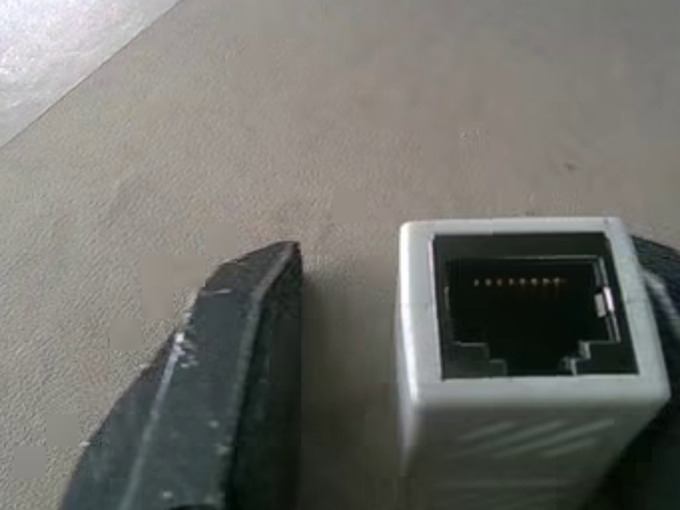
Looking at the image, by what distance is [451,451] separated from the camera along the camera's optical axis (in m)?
0.075

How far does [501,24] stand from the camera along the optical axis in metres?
0.132

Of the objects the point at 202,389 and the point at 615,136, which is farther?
the point at 615,136

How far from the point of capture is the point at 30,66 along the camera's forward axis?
0.439 feet

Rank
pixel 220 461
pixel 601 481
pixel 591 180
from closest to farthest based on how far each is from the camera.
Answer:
pixel 220 461 → pixel 601 481 → pixel 591 180

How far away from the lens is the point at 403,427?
79 millimetres

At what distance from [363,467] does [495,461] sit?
17 millimetres

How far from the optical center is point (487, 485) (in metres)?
0.083

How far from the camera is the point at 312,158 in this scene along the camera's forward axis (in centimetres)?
11.8

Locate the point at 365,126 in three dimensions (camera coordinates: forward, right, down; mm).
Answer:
(121, 4, -20)

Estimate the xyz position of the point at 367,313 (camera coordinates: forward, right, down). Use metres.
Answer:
(0.102, 0.004, 0.007)

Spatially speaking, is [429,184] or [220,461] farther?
[429,184]

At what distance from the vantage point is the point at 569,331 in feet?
0.275

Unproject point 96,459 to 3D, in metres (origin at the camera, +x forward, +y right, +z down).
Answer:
(0.067, -0.020, 0.017)

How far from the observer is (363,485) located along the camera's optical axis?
0.088 meters

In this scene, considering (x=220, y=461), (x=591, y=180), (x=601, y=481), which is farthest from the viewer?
(x=591, y=180)

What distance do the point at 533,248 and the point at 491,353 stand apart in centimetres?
1.3

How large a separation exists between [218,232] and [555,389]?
0.193 ft

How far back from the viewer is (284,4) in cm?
13.9

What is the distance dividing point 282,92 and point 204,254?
0.032 metres

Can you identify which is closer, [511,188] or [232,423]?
[232,423]

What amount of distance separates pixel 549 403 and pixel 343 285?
0.042 m

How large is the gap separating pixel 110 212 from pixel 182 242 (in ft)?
0.041
